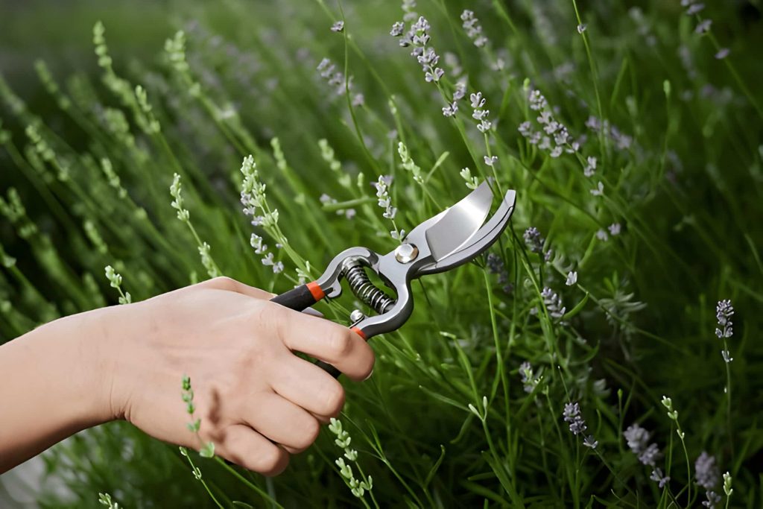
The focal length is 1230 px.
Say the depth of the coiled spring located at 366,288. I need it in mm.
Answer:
600 mm
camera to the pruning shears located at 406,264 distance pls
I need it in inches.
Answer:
24.1 in
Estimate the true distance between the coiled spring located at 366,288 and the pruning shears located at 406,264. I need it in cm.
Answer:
2.6 cm
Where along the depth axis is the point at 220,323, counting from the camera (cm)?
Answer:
57.2 cm
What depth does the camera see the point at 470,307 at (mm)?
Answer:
780 mm
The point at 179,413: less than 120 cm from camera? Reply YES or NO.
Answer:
YES
